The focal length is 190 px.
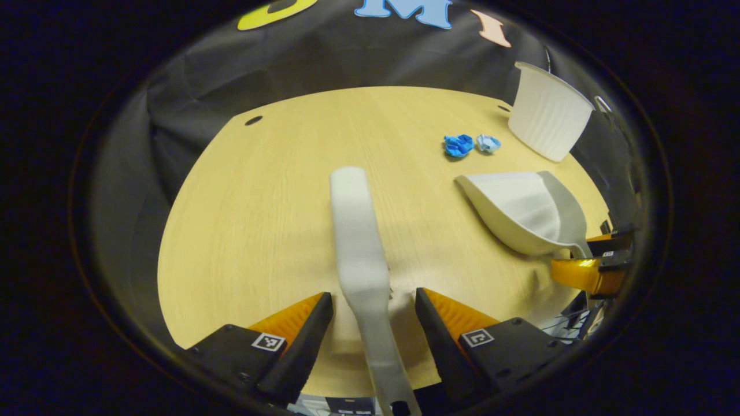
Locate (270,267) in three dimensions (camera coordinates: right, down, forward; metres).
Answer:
(-0.108, 0.072, 0.170)

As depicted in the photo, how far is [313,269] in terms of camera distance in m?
0.171

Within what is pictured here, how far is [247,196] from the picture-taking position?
0.229 metres

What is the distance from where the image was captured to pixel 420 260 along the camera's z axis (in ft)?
0.588

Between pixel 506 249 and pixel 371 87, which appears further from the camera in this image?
pixel 371 87

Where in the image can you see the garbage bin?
(549,118)

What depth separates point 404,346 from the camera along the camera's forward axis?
0.122 meters

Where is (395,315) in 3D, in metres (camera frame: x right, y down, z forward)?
(0.024, 0.112, 0.144)

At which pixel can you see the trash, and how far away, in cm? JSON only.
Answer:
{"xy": [469, 144], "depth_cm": 25.8}

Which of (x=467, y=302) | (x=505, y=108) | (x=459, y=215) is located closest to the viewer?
(x=467, y=302)

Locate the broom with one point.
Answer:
(361, 254)

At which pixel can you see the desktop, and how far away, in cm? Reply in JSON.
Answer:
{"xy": [260, 202], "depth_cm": 22.2}

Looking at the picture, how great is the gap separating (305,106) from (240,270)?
1.554ft

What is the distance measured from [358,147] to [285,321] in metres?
0.280

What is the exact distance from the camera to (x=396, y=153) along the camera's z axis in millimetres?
276

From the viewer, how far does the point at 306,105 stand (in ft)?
1.349

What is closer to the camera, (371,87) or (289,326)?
(289,326)

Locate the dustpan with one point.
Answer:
[523,208]

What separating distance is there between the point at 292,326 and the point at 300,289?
0.081m

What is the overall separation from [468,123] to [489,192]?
274mm

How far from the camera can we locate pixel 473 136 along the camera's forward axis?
31.9cm

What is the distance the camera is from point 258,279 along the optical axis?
0.160 metres
